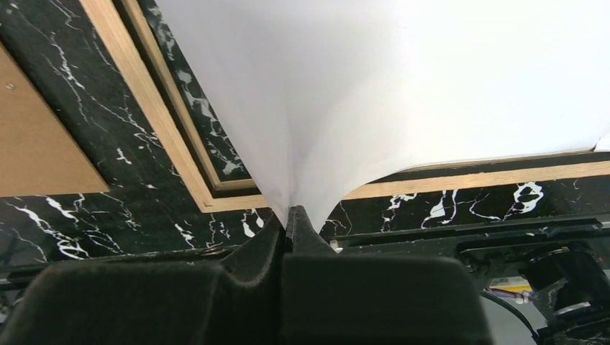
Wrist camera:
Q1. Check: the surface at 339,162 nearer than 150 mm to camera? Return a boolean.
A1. false

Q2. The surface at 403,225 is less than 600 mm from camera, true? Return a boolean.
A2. true

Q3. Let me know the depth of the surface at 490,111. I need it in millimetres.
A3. 201

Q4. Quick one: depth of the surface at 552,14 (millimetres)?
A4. 161

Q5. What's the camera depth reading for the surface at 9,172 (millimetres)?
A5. 243

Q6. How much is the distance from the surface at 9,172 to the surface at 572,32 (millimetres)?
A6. 392

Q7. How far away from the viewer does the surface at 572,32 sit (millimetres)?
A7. 167

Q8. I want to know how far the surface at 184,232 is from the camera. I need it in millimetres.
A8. 307

